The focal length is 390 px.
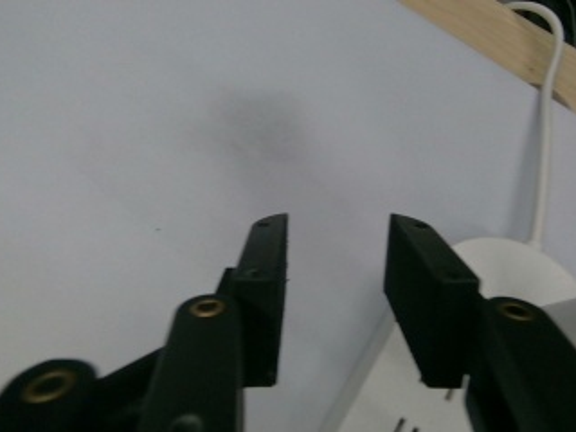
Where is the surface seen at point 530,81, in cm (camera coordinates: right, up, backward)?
(17.6, 9.7, -27.7)

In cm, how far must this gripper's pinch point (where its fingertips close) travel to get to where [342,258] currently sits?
10.3

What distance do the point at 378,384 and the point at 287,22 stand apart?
239mm

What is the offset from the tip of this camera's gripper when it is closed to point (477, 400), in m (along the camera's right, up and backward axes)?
(0.022, -0.026, 0.044)

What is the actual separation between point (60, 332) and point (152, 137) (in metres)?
0.11

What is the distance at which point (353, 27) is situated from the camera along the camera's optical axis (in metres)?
0.28

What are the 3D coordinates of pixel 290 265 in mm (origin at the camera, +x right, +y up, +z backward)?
(2, -26, -208)

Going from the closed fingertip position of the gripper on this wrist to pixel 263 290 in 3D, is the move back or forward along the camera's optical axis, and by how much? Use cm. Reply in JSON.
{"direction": "back", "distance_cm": 3.9}

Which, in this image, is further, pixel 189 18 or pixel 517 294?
pixel 189 18

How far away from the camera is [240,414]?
0.05m

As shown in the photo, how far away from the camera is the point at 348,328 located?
198 mm

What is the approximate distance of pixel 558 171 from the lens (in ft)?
0.81

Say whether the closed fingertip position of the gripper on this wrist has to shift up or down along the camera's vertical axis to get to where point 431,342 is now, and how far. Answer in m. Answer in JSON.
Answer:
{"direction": "down", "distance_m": 0.018}

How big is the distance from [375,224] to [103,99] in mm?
178

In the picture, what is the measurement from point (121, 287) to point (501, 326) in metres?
0.18

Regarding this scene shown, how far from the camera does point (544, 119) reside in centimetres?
26.0

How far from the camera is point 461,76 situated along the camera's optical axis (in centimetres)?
27.1

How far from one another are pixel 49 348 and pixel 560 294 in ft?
0.80

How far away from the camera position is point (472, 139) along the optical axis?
0.824ft

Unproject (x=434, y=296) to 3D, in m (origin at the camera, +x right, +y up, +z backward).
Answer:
(0.028, -0.015, -0.074)

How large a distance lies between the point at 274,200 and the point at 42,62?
17.0 cm

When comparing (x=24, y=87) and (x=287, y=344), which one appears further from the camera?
(x=24, y=87)

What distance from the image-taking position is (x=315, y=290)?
0.20m

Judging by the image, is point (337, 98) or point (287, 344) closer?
point (287, 344)

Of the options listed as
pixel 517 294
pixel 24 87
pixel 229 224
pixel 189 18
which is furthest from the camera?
pixel 189 18

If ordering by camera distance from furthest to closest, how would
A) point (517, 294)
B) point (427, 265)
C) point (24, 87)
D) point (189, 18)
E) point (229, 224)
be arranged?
1. point (189, 18)
2. point (24, 87)
3. point (229, 224)
4. point (517, 294)
5. point (427, 265)

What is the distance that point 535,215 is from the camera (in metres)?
0.23
